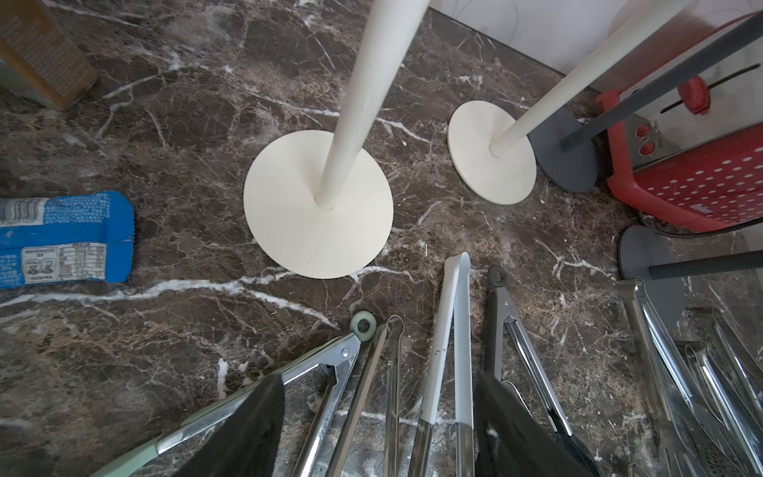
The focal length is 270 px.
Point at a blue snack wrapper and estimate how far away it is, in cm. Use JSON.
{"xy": [67, 239], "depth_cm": 17.6}
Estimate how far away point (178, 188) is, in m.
0.218
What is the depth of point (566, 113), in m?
0.423
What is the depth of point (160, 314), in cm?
19.4
